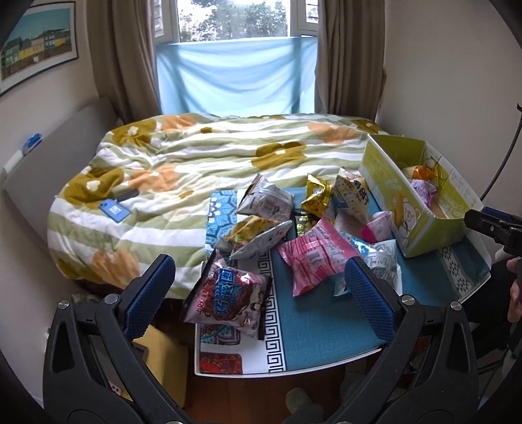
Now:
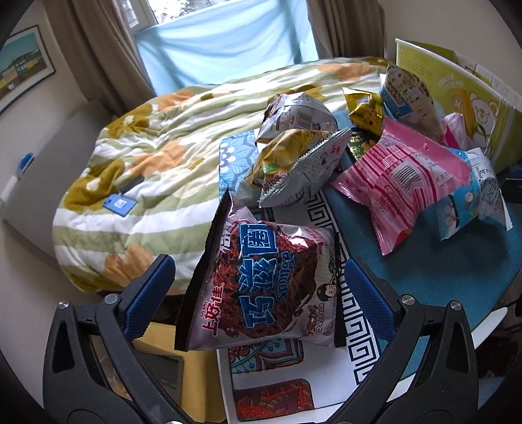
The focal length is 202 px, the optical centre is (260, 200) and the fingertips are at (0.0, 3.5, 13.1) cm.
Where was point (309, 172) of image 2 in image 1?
[260, 244]
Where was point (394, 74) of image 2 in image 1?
[339, 182]
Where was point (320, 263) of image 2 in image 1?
[254, 292]
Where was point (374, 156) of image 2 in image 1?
[300, 241]
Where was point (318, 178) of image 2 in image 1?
[265, 247]
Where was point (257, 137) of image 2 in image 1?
[238, 208]
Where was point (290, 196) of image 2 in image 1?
[247, 255]
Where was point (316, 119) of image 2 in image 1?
[278, 203]
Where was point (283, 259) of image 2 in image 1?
[236, 287]
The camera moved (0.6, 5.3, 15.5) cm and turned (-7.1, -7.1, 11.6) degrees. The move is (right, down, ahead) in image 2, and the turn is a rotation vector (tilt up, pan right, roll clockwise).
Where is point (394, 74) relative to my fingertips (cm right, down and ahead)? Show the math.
Same point in image 1: (339, 182)
Lens distortion: too large to triangulate
Depth by eye ~ 18.0 cm
Right of the camera ~ 17.4 cm
Down from the camera ~ -16.4 cm
Offset = (right, down, depth) - fingertips = (17.4, -16.4, 18.0) - (0.0, 3.5, 13.1) = (17.4, -19.9, 4.9) cm
Would the fingertips close on that exact spot? no
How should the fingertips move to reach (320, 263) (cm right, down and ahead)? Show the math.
Same point in image 1: (254, 292)
Lens distortion: too large to triangulate
Depth by eye ~ 13.8 cm
Right of the camera ~ 4.4 cm
Down from the camera ~ 4.6 cm
Offset = (right, down, depth) - fingertips = (4.4, 4.6, 13.8) - (0.0, 3.5, 13.1) = (4.4, 1.1, 0.7) cm
Would the fingertips close on that exact spot? maybe
